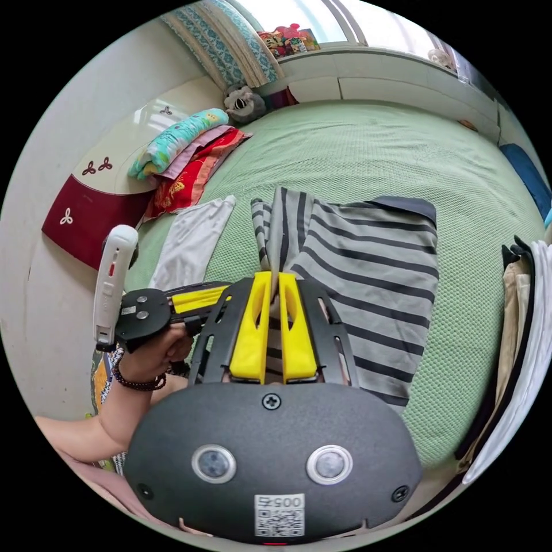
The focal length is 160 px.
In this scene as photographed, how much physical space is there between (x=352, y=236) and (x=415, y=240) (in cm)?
11.3

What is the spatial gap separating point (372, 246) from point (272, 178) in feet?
1.17

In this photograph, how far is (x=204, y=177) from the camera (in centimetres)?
60.2

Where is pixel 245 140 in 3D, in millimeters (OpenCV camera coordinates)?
(-191, -821, 729)

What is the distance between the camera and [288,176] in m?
0.40

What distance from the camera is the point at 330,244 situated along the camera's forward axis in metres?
0.26

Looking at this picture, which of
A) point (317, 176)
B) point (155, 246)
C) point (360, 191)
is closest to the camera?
point (360, 191)

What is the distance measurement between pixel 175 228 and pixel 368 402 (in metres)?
0.63

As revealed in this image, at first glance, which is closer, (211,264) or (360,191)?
(360,191)

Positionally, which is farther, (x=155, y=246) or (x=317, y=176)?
(x=155, y=246)

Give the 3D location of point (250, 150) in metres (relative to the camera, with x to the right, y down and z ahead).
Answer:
(-0.129, -0.613, 0.617)

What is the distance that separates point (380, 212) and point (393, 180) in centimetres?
14.3

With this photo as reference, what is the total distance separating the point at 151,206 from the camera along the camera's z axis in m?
0.70

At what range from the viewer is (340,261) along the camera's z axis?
249mm

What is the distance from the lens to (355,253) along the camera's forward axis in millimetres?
243

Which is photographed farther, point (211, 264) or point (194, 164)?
point (194, 164)

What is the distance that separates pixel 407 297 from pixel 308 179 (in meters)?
0.35

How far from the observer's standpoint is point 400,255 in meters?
0.21

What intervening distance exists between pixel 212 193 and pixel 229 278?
1.394ft

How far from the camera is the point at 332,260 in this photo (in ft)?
0.83

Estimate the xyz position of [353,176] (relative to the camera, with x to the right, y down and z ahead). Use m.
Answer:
(0.186, -0.251, 0.322)

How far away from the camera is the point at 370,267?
0.736ft

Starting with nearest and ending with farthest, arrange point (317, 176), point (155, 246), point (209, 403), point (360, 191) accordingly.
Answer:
point (209, 403) < point (360, 191) < point (317, 176) < point (155, 246)
